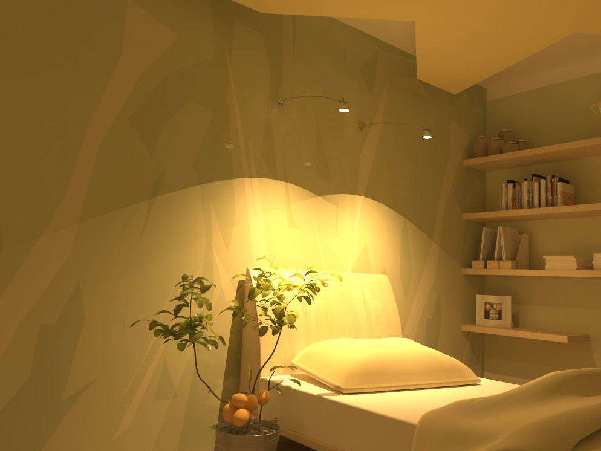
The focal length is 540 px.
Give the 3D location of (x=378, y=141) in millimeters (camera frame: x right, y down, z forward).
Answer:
(495, -533, 3388)

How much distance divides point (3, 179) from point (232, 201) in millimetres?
1019

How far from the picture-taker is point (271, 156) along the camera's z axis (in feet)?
9.36

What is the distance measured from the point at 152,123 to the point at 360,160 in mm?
1342

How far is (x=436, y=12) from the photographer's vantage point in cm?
258

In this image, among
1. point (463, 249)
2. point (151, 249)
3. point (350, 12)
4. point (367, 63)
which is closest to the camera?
point (151, 249)

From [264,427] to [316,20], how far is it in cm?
222

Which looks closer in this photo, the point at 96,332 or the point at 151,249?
the point at 96,332

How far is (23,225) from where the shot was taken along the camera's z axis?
2080 millimetres

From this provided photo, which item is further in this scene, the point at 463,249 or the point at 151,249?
the point at 463,249

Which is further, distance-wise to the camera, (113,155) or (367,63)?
(367,63)

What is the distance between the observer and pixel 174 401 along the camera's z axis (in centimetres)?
244

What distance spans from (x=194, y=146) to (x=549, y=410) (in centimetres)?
185

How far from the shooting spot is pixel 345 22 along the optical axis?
3234mm

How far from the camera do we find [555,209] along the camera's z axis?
11.1 ft

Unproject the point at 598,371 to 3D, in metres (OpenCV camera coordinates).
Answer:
(1.27, 0.62, 2.29)

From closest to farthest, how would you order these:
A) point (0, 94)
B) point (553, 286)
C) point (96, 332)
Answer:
point (0, 94), point (96, 332), point (553, 286)

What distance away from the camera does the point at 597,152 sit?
341 cm

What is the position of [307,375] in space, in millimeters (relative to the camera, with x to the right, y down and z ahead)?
(33, 721, 2587)

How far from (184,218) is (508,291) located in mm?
2532

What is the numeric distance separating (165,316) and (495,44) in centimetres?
222

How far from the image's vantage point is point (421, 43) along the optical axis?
292 centimetres

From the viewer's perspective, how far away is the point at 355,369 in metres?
2.25
